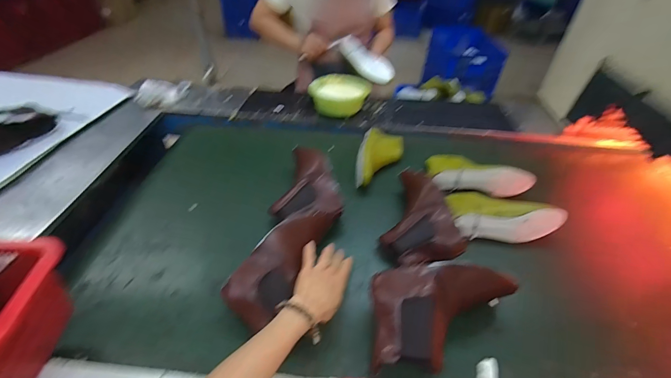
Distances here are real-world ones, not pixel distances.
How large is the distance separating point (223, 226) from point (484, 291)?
0.571 meters

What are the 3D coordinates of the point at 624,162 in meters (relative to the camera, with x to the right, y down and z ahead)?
(0.852, -0.077, 0.938)

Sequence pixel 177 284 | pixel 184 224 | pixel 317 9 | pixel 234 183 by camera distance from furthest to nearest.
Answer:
pixel 317 9 > pixel 234 183 > pixel 184 224 > pixel 177 284

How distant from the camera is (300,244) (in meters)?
0.589

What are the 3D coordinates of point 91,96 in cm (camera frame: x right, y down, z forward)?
(-97.8, -36.9, 127.3)

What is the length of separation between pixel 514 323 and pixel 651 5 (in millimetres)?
842

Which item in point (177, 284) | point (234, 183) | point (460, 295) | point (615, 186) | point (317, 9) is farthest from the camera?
point (317, 9)

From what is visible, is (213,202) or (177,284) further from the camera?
(213,202)

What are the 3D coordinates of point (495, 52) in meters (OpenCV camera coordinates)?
(1.153, -0.978, 2.283)

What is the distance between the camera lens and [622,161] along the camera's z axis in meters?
0.945

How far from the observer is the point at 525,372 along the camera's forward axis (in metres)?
0.574

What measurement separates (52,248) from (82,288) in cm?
21.5

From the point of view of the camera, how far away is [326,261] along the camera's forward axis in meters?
0.593

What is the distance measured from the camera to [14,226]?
0.650 meters

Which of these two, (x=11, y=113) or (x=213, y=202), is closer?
(x=213, y=202)

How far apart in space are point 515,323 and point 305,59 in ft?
3.393

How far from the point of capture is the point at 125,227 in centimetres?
72.7

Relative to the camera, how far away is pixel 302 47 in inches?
45.14

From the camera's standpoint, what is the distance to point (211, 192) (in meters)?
0.805

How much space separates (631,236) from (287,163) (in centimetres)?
97.8

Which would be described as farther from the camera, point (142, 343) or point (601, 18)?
point (601, 18)

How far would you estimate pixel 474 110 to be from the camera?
1115 mm

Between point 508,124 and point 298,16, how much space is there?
0.823 meters
